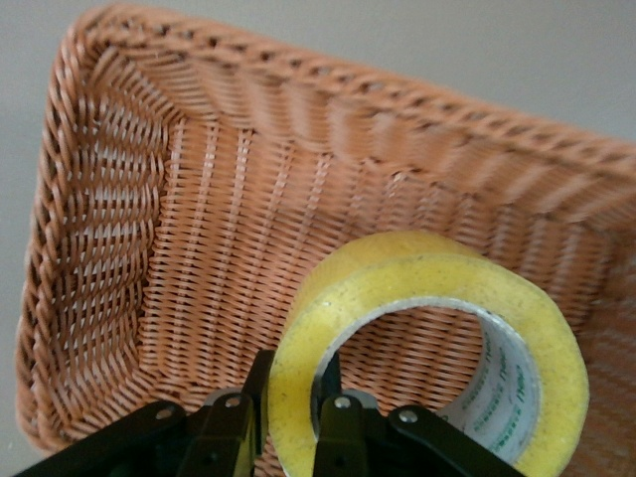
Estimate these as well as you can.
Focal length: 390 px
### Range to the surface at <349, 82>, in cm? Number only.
17.2

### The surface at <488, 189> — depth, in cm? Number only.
21.9

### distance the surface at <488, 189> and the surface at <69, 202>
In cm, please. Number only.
22.5

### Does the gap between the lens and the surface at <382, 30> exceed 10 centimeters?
Yes.

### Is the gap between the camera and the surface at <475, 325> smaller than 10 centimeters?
No.

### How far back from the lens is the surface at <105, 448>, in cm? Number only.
9.7

